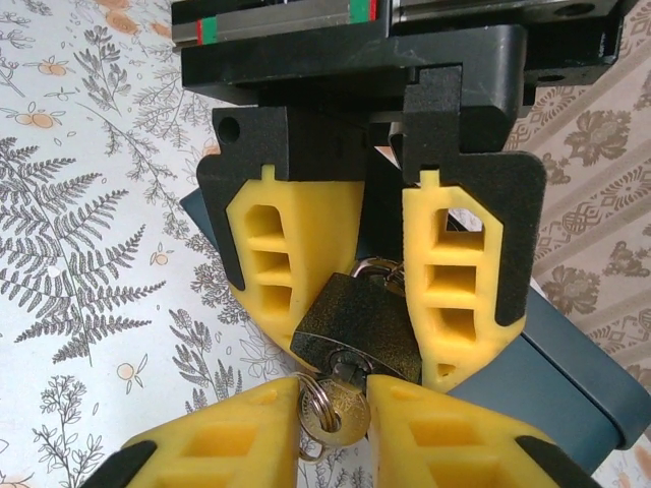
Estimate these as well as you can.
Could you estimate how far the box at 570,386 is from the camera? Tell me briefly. That's 11.6 centimeters.
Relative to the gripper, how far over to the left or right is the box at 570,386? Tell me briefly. For the box at 570,386: 7.1 centimeters to the right.
